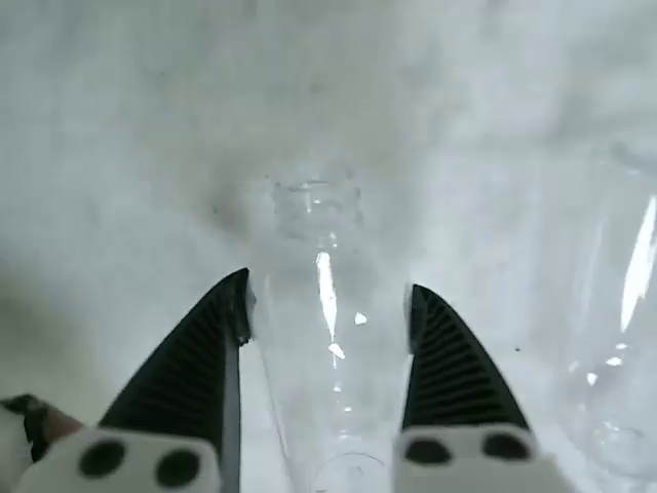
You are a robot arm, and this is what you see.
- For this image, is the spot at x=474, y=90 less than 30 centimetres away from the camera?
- yep
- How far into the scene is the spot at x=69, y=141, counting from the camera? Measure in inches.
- The z-distance from the camera to the spot at x=69, y=141 is 5.0 inches.
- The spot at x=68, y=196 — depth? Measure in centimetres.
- The camera sees the spot at x=68, y=196 at a depth of 13.2 centimetres.
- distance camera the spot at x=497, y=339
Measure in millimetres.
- The range from the camera to the spot at x=497, y=339 is 153 millimetres.
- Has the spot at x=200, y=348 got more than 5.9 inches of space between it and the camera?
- nope
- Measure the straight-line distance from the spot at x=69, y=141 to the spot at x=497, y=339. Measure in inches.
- Straight-line distance, the spot at x=69, y=141 to the spot at x=497, y=339: 5.6 inches.
